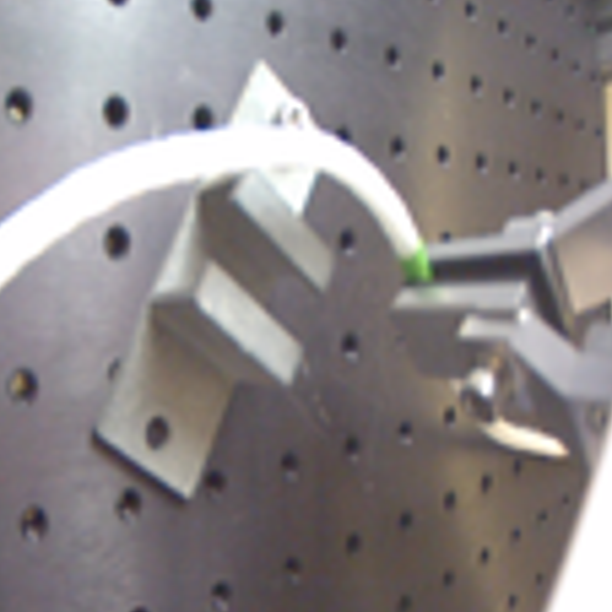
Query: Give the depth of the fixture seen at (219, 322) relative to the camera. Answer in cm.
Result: Roughly 11.9 cm
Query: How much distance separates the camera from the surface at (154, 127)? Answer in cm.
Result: Roughly 13.9 cm
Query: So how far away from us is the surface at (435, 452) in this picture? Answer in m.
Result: Roughly 0.205 m
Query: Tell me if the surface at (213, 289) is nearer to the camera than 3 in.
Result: No
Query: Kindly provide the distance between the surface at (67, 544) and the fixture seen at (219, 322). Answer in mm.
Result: Roughly 56 mm
